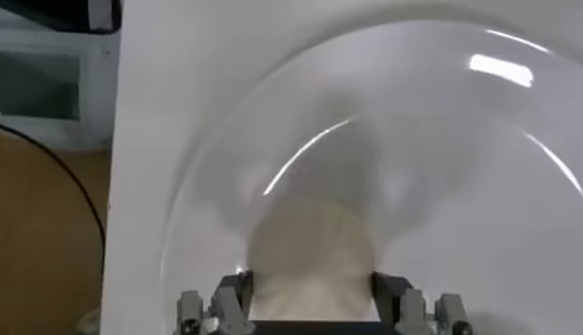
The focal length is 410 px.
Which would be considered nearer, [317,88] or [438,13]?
[317,88]

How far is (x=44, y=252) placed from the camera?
1056mm

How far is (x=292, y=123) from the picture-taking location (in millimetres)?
250

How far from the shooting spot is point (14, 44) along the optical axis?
2.633ft

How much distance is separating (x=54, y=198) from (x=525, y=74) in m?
1.113

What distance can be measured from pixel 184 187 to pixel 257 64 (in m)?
0.094

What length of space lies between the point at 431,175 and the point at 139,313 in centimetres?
20.9

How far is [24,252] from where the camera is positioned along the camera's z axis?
1060mm

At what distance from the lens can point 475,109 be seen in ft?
0.833

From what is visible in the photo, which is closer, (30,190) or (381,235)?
(381,235)

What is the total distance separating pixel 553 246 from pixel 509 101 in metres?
0.096

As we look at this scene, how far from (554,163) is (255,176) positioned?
186 millimetres

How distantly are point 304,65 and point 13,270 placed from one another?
1151 mm

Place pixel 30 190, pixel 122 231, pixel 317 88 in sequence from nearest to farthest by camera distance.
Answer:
pixel 317 88
pixel 122 231
pixel 30 190

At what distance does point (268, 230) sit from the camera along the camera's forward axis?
236mm

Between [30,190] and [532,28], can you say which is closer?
[532,28]

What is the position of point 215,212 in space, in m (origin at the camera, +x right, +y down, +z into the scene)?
(-0.046, 0.027, 0.246)

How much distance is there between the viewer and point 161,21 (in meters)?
0.276

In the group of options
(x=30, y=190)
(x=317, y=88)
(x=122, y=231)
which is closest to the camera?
(x=317, y=88)

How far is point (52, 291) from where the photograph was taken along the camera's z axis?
1.054 metres

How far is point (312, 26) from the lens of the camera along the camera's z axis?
0.892ft

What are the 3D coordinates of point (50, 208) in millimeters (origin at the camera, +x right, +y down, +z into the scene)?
(-623, 107, 1054)

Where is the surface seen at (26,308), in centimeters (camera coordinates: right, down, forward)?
(-69.6, 36.9, 105.9)
